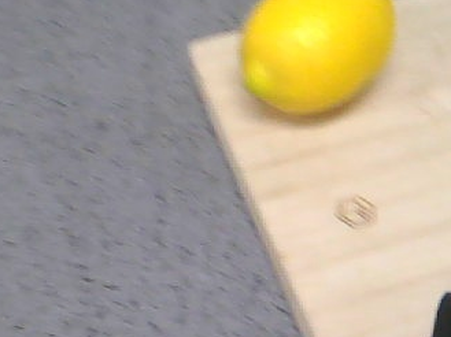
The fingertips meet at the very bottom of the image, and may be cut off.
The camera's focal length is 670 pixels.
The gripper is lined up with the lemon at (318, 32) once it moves 4.9 cm to the right and 1.4 cm up.
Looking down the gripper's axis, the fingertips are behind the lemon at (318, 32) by 19.4 cm.
